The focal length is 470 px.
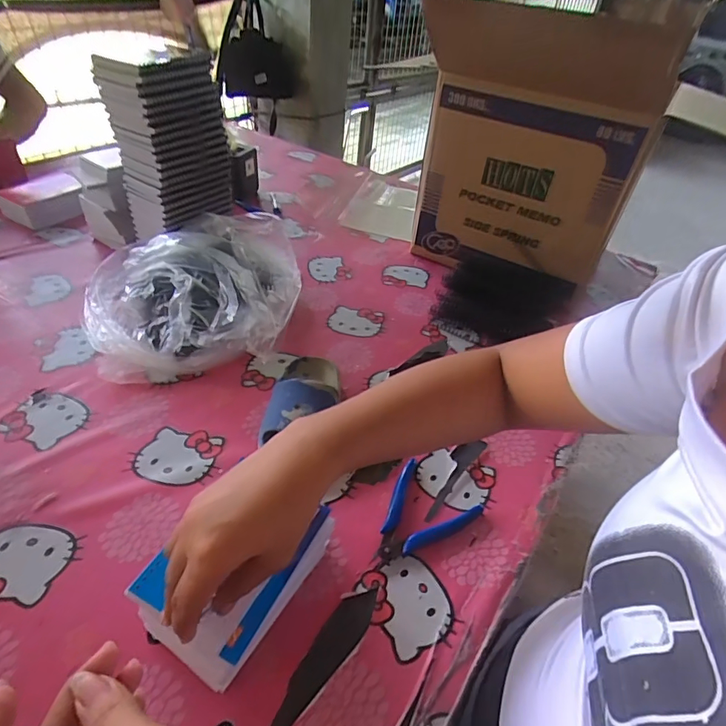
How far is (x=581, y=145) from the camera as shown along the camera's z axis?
613mm

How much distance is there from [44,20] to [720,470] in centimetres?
197.7

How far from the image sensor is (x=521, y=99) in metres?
0.630

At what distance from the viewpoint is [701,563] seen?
0.180 metres

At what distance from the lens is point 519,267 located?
764 mm

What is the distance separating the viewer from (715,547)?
17.7 centimetres

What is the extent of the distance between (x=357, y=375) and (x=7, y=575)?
15.76 inches

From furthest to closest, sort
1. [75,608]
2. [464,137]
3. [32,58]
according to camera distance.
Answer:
[32,58]
[464,137]
[75,608]

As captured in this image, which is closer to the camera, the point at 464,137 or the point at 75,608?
the point at 75,608

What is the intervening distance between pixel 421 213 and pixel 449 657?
648mm

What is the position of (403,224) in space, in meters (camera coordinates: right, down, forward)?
(0.081, -0.278, 0.934)

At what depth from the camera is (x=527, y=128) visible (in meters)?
0.661

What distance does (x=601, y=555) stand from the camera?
0.221 meters

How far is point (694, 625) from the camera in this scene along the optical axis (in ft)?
0.566

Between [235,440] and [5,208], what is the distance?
67.5 cm

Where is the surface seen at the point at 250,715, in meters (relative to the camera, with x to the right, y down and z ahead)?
(-0.081, 0.253, 0.331)

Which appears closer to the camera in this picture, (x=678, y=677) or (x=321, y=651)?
(x=678, y=677)

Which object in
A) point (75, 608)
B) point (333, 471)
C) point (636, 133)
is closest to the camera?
point (333, 471)

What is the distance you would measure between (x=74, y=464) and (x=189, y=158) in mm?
443

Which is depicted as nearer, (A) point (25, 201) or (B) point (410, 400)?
(B) point (410, 400)

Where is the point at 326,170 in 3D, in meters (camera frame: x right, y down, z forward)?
(-0.091, -0.476, 1.158)

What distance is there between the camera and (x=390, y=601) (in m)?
0.398

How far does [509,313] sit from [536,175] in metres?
0.203
